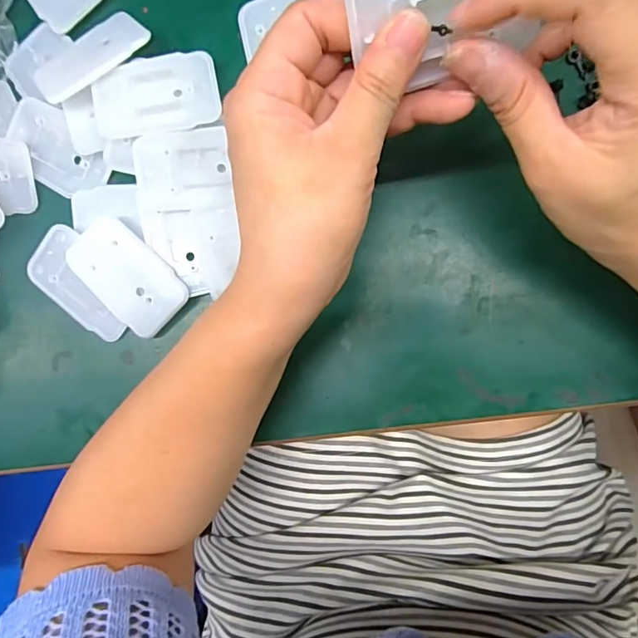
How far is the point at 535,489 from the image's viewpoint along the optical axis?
34.3cm

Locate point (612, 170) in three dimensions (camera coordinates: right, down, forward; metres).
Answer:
(0.101, -0.051, 0.163)

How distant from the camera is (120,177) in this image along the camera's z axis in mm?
297

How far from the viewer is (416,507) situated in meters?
0.366

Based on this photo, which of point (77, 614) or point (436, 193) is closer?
point (77, 614)

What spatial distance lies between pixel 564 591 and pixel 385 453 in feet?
0.507

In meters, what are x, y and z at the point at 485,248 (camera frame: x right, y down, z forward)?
(0.094, -0.039, 0.268)

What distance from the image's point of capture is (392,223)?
0.903 feet

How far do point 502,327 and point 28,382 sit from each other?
294 millimetres

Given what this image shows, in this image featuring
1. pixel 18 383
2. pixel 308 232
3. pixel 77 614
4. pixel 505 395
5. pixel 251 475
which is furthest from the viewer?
pixel 251 475

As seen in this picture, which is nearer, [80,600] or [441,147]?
[80,600]

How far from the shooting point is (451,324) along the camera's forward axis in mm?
271

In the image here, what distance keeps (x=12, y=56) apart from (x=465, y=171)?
0.943 feet

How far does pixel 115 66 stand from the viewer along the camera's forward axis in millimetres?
275

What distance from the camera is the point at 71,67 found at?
0.285m

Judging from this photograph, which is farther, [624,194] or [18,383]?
[18,383]

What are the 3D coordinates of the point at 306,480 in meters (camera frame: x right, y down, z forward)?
(-0.008, 0.119, 0.353)

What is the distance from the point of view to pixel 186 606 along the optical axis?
0.236 metres

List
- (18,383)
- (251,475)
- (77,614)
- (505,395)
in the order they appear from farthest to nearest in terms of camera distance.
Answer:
(251,475), (18,383), (505,395), (77,614)

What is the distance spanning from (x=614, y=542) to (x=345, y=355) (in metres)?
0.259

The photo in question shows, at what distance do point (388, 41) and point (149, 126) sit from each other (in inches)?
6.28

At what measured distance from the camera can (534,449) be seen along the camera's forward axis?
1.119ft

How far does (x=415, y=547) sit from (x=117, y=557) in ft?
0.754
